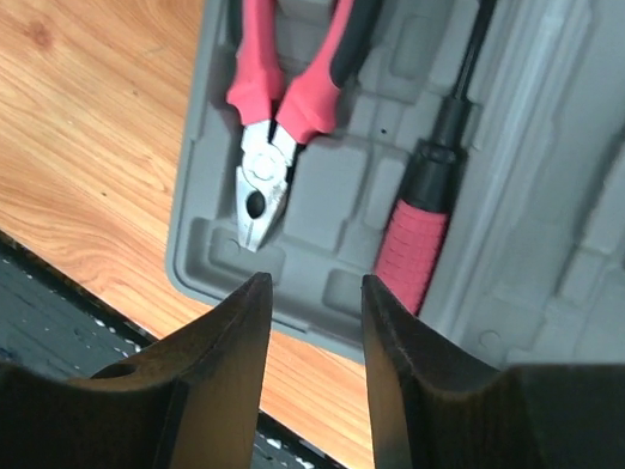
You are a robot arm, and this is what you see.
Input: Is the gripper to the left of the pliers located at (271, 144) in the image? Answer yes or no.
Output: no
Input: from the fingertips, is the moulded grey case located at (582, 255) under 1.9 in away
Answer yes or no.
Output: no
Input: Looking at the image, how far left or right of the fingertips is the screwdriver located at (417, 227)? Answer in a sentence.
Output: To be in line with the screwdriver located at (417, 227), the fingertips should slide 3.8 cm right.
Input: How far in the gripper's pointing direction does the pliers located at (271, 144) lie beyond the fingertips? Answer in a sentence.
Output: In the pointing direction, the distance still to close between the jaws and the pliers located at (271, 144) is 6.8 cm.
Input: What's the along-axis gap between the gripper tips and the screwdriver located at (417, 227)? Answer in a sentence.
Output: Depth-wise, along the approach, the screwdriver located at (417, 227) lies in front of the fingers by 3.3 cm.
